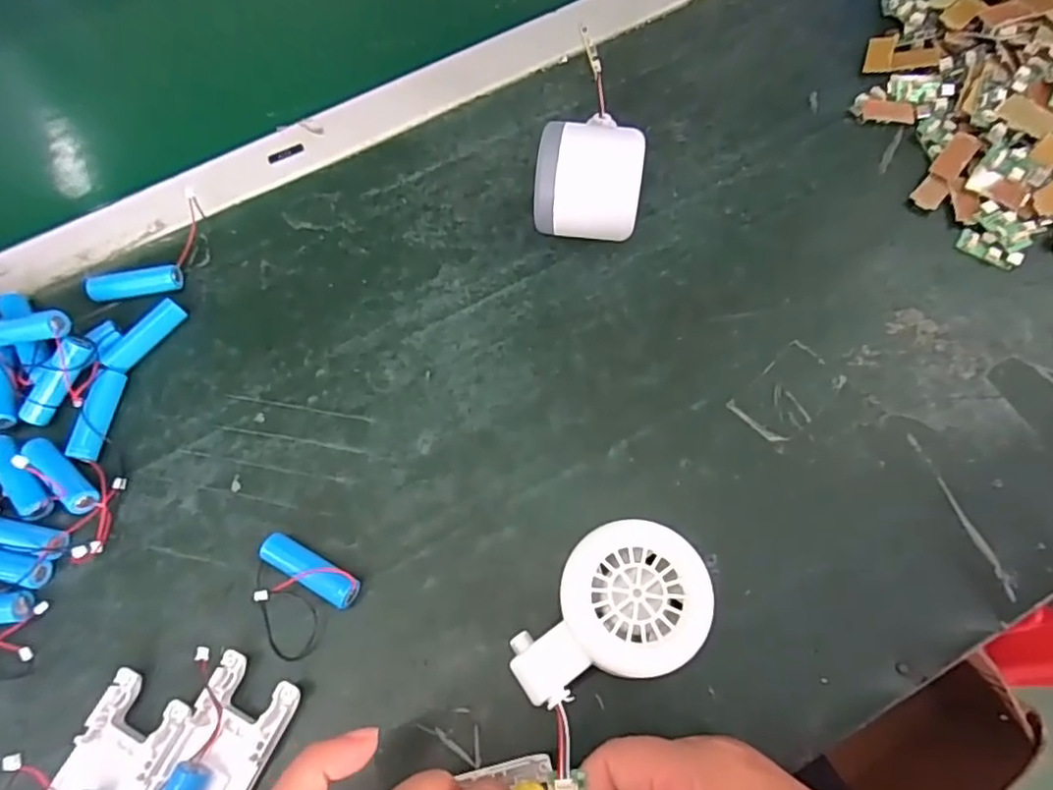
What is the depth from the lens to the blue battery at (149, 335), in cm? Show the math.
Edges: (108, 368), (178, 304)
Real size across the line of sight ≈ 5.4 cm
Apparent size = √((178 - 108)² + (368 - 304)²) = 95 px
Focal length ≈ 620 px
Distance from the camera = focal length · real size / apparent size = 620 · 5.4 / 95 = 35.2 cm
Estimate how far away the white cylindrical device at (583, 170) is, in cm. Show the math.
Edges: (594, 114), (594, 239)
Real size across the line of sight ≈ 6.9 cm
Apparent size = 239 - 114 = 125 px
Distance from the camera = focal length · real size / apparent size = 620 · 6.9 / 125 = 34.2 cm
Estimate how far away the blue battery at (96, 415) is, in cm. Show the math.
Edges: (114, 370), (79, 460)
Real size across the line of sight ≈ 5.2 cm
Apparent size = √((114 - 79)² + (460 - 370)²) = 97 px
Distance from the camera = focal length · real size / apparent size = 620 · 5.2 / 97 = 33.2 cm
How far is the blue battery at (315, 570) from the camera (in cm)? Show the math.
Edges: (263, 541), (356, 599)
Real size across the line of sight ≈ 5.2 cm
Apparent size = √((356 - 263)² + (599 - 541)²) = 110 px
Distance from the camera = focal length · real size / apparent size = 620 · 5.2 / 110 = 29.3 cm
